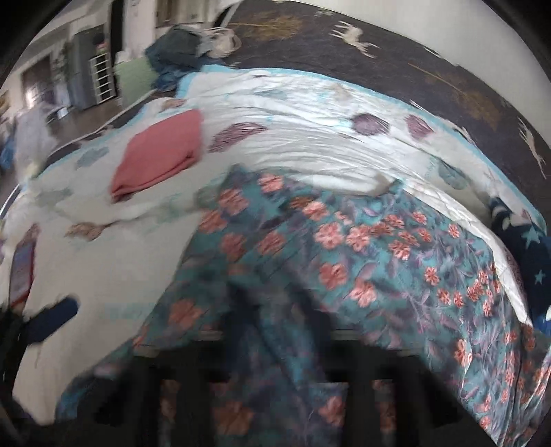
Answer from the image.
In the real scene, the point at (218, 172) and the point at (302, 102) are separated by three hundred eighty-five millimetres, point to point.
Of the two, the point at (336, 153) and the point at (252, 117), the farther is the point at (252, 117).
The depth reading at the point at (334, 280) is one hundred twenty-six millimetres.
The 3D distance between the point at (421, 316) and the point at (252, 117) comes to four hundred thirty-two millimetres.
